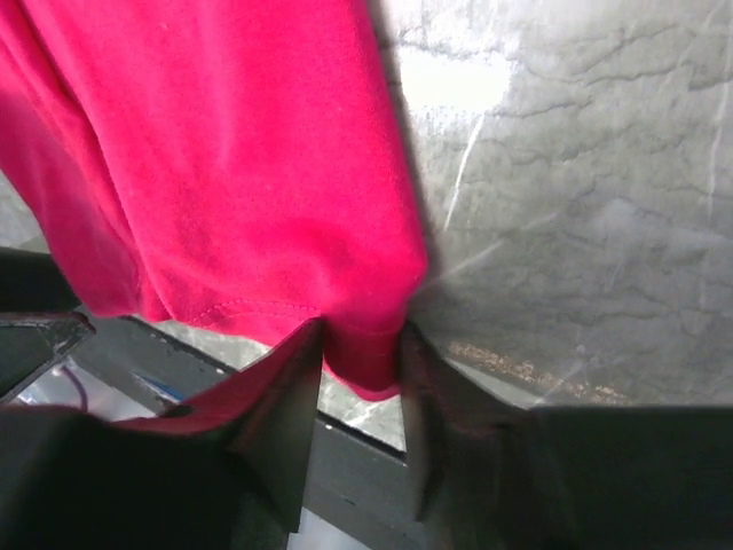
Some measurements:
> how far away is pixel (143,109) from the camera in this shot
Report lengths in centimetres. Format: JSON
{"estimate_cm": 14.6}
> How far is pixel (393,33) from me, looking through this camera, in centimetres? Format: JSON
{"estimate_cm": 9.7}
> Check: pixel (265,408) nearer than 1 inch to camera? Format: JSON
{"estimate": false}
